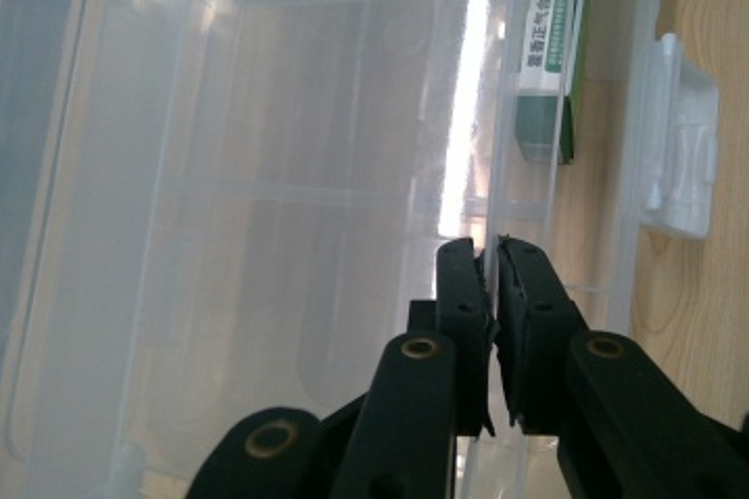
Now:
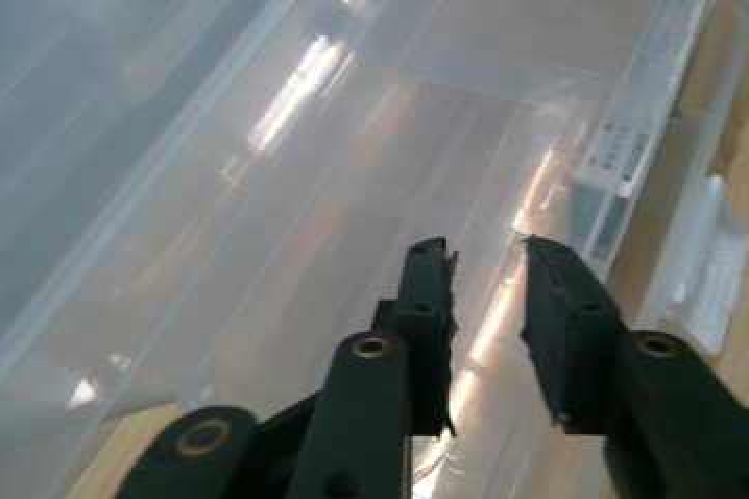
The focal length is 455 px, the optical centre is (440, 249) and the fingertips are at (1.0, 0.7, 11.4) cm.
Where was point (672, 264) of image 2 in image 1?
[640, 161]
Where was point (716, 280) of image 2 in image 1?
[690, 147]
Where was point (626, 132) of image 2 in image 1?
[544, 8]
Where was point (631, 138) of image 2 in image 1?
[549, 16]
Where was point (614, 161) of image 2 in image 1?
[542, 52]
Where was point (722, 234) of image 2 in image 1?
[688, 92]
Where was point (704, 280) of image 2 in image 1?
[677, 155]
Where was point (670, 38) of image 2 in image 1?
out of view
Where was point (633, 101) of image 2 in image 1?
out of view
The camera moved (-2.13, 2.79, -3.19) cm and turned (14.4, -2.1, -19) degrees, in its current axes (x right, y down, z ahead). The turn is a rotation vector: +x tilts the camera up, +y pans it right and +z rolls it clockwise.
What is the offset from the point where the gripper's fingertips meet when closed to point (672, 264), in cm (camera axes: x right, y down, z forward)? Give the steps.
Match in image 1: (640, 161)
Lens distortion: small
Corrected for the turn = (640, 161) rotated by (-14.4, 2.1, 19) degrees = (660, 348)
Parallax in y = 348 - 264 = 84 px
Pixels from centre = 348 - 249 = 99 px
Depth = (focal length × move down - pixels from centre × move ahead) / parallax = (455 × 2.79 - 99 × (-3.19)) / 84 = (1269.45 - (-315.81)) / 84 = 1585.26 / 84 = 18.9 cm
Right of the camera = (x - centre x) × depth / focal length = (672 - 440) × 18.9 / 455 = 9.6 cm
Down from the camera = (y - centre y) × depth / focal length = (264 - 249) × 18.9 / 455 = 0.6 cm
From the fingertips = (right, down, depth) - fingertips = (9.6, 0.6, 18.9) - (1.0, 0.7, 11.4) = (8.6, -0.1, 7.5) cm
Is that point where the fingertips would close? no
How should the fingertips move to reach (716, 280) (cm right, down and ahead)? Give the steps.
Match in image 1: (690, 147)
Lens distortion: small
Corrected for the turn = (690, 147) rotated by (-14.4, 2.1, 19) degrees = (713, 351)
Parallax in y = 351 - 280 = 71 px
Pixels from centre = 351 - 249 = 102 px
Depth = (focal length × move down - pixels from centre × move ahead) / parallax = (455 × 2.79 - 102 × (-3.19)) / 71 = (1269.45 - (-325.38)) / 71 = 1594.83 / 71 = 22.5 cm
Right of the camera ≈ 13.8 cm
Down from the camera ≈ 1.5 cm
From the fingertips = (right, down, depth) - fingertips = (13.8, 1.5, 22.5) - (1.0, 0.7, 11.4) = (12.8, 0.8, 11.1) cm
Is that point where the fingertips would close? no
